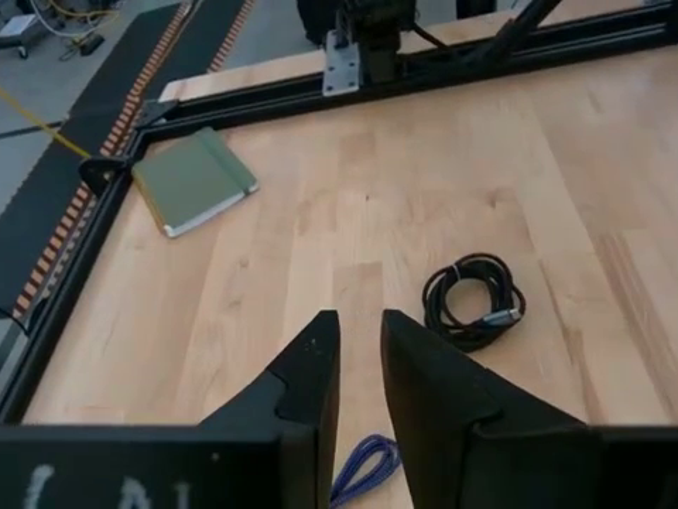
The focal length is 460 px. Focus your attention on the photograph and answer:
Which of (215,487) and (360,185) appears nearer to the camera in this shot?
(215,487)

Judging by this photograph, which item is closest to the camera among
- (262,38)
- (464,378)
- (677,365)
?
(464,378)

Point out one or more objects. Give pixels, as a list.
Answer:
- cable (365,467)

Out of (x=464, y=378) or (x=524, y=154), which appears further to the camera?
(x=524, y=154)

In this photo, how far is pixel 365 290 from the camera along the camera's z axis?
1.429 feet

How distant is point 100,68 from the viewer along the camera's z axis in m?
3.094

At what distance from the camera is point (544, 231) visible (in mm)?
436

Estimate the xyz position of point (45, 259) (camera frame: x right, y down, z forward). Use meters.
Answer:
(-1.247, 0.021, 1.880)

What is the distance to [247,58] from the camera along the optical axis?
2648mm

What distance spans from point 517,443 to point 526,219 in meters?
0.434

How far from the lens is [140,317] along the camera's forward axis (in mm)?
474

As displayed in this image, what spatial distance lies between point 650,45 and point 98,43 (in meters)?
3.900

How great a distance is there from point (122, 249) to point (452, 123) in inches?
17.07

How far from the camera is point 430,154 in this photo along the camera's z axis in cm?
54.1

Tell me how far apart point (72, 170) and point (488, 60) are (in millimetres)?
2331

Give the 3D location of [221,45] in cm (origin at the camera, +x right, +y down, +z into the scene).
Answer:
(-74.5, -131.0, 284.8)

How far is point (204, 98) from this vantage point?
2.338 feet

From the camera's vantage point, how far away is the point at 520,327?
0.380 m
